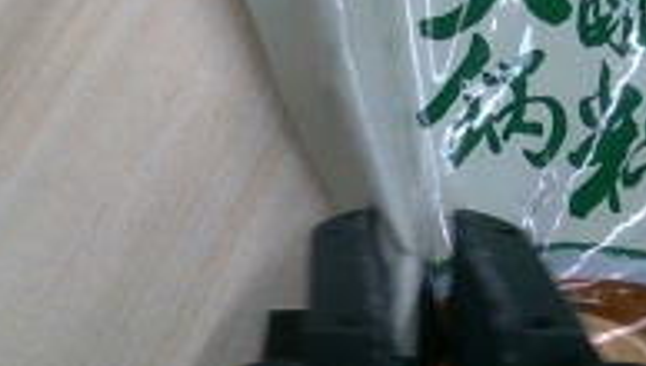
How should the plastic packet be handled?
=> Grip its edge gently to avoid tearing it.
Between the wooden counter at (24, 244) and the spot at pixel (151, 281), how far is it in metres? Reply in plain English.
=> Between the spot at pixel (151, 281) and the wooden counter at (24, 244), the distance is 0.021 meters.
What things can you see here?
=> A shiny plastic packet with green Chinese writing, dark gripper fingers and a light wood-grain surface.
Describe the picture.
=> A blurry close-up shows a robot's dark gripper fingers at the edge of a glossy, pale packet with green Chinese characters, over a light wood-grain surface.
